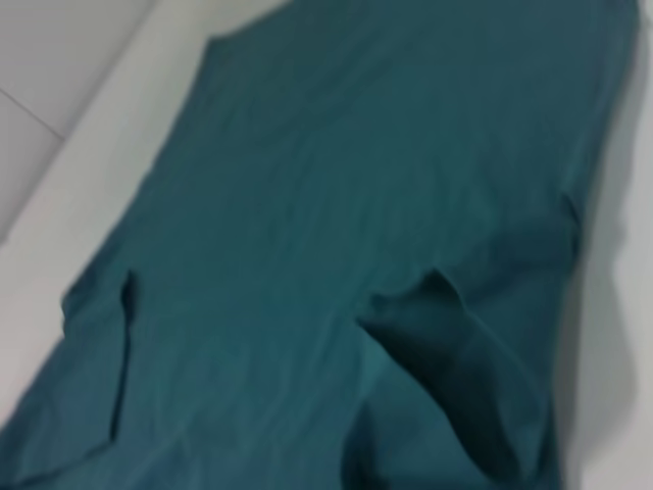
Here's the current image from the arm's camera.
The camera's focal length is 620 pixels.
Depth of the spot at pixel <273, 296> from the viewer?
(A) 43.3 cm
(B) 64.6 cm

(A) 43.3 cm

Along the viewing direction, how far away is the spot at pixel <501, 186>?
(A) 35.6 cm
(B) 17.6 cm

(A) 35.6 cm

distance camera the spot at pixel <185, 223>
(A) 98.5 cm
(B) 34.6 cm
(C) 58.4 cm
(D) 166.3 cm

(C) 58.4 cm

